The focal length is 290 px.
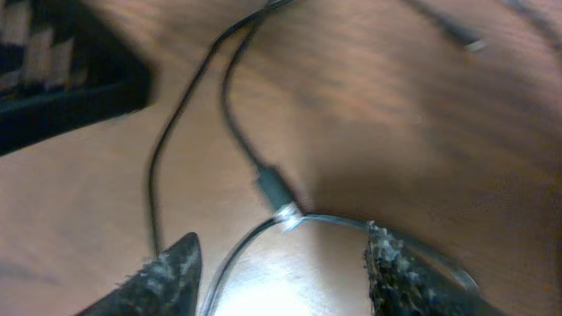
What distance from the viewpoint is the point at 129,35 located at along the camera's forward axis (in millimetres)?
248

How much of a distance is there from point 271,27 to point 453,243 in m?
0.19

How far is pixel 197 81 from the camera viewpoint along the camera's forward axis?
0.22 m

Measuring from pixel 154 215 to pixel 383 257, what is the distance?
16.6 centimetres

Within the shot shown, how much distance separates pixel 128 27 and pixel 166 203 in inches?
6.45

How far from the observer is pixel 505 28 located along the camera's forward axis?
0.19 meters

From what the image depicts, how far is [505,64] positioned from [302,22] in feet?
0.45

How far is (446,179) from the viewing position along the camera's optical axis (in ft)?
0.57

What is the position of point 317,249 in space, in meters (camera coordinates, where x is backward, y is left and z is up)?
(-0.176, -0.022, -0.055)

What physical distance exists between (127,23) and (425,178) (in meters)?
0.27

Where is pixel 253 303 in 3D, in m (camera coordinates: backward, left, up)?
(-0.175, 0.017, -0.088)

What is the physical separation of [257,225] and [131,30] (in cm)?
20.3

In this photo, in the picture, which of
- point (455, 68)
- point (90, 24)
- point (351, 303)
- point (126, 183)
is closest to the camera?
point (90, 24)

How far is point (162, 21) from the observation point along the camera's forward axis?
246 mm

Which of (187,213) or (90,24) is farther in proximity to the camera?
(187,213)

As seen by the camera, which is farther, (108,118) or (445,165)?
(445,165)

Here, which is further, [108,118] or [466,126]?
[466,126]

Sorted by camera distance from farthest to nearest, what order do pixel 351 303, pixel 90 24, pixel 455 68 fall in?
pixel 455 68, pixel 351 303, pixel 90 24

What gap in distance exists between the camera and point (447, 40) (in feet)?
0.64

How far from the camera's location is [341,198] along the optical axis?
182mm

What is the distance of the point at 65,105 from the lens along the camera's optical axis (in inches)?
2.78

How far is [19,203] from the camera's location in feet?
0.73

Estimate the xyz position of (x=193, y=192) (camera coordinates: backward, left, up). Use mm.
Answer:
(-200, 61, -24)
